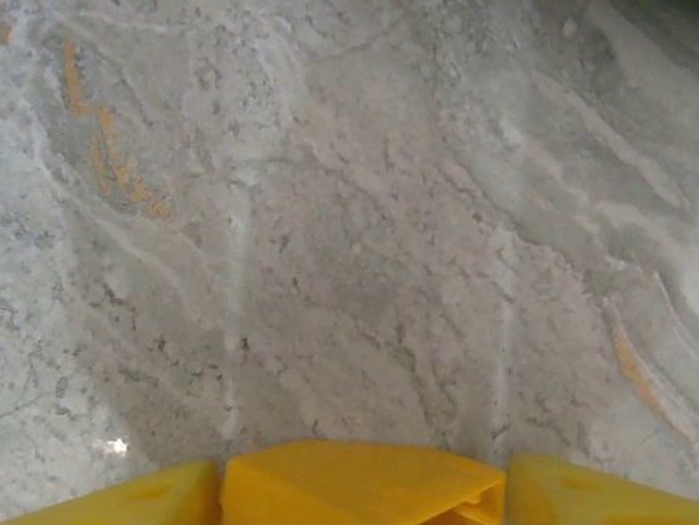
Tell me the distance from the viewpoint to the surface at <32, 437>.
Answer:
Around 95 millimeters.
Looking at this photo, what's the depth of the surface at <166, 300>?
Answer:
Around 94 millimeters.
Taking depth into account, what's the distance between the surface at <564, 134> and the surface at <166, 300>?
Answer:
Around 71 millimeters.
How far apart, point to point, are the surface at <512, 351> and the surface at <140, 2>?
Answer:
Around 84 millimeters.
What's the z-distance of the surface at <564, 134> from the camera?
Answer:
Around 94 millimeters.
